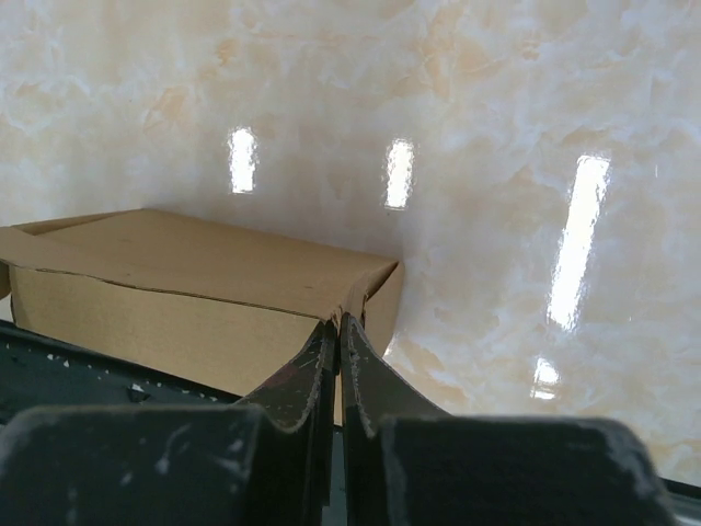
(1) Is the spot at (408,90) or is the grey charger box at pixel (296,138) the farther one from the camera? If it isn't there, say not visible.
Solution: not visible
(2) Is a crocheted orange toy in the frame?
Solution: No
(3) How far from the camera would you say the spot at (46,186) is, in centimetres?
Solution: 30.6
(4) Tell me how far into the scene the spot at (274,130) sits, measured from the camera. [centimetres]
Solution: 25.1
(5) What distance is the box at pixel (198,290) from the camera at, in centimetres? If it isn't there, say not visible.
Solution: 17.0
